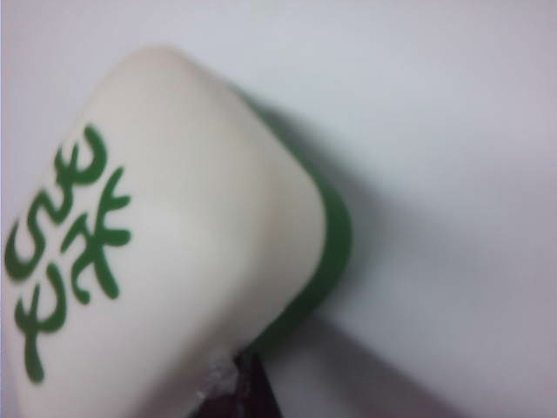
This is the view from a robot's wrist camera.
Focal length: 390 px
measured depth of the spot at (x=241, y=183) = 9.3cm
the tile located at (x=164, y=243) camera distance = 8.9cm
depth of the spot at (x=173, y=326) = 8.8cm
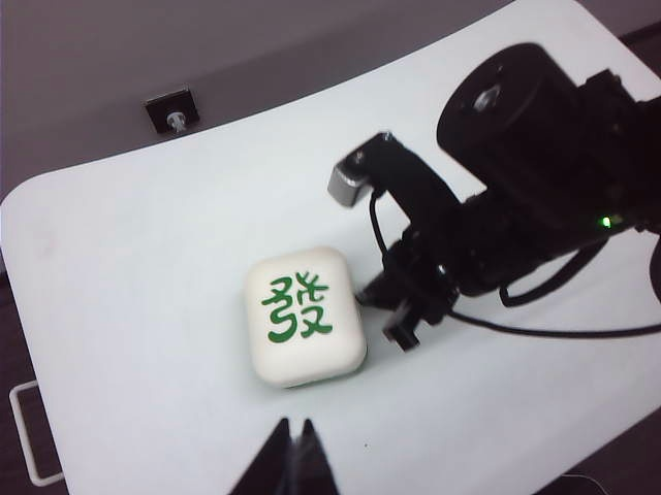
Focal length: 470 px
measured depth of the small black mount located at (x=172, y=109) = 90.0cm
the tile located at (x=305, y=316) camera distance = 37.0cm
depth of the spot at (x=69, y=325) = 41.1cm
